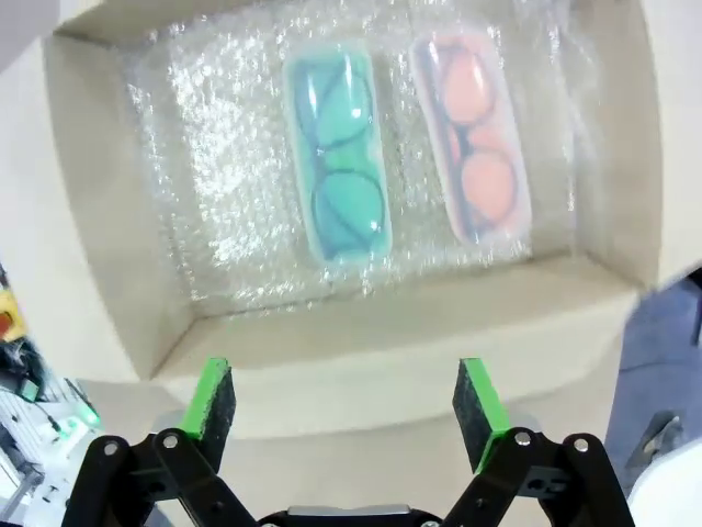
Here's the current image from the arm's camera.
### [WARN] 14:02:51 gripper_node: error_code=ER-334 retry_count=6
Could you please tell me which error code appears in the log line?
The error code in the log line is ER-334.

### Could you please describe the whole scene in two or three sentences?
A robot gripper with black fingers and bright green pads reaches towards an open cardboard box lined with bubble wrap. Inside lie a mint-green case and a pink case, each translucent and with a pair of glasses showing through. Some cluttered items and a bluish-grey surface can be seen beyond the box.

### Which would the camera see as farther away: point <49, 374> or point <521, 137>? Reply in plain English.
Point <49, 374>, by depth.

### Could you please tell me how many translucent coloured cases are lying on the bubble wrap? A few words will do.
Two cases

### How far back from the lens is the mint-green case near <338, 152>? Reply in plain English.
Maybe 25.6 centimetres.

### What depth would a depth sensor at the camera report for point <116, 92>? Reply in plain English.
Roughly 23.9 centimetres from the viewpoint.

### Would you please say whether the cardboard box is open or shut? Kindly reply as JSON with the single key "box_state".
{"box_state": "open"}

